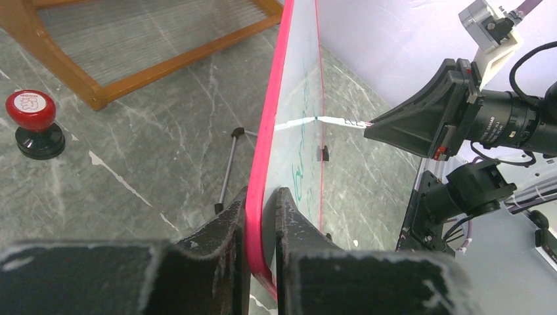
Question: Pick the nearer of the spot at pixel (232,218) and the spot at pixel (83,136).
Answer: spot at pixel (232,218)

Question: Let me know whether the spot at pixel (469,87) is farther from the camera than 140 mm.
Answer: yes

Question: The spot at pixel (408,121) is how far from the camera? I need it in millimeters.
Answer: 321

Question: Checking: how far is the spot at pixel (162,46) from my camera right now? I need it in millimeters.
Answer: 466

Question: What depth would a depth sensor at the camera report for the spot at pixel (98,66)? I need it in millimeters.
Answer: 391

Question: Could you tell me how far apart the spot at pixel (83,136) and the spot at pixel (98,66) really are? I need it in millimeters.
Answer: 119

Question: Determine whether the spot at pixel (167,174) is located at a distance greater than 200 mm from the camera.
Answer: yes

